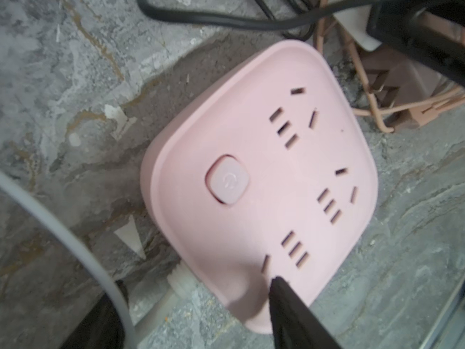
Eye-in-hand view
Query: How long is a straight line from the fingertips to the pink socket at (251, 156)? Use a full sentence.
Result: Measured from the fingertips, the pink socket is 5.4 cm away.
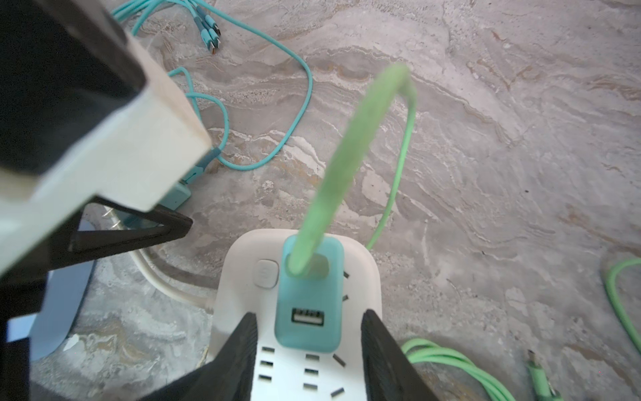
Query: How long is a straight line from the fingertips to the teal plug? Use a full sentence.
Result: Measured from the fingertips, the teal plug is 1.7 cm away.
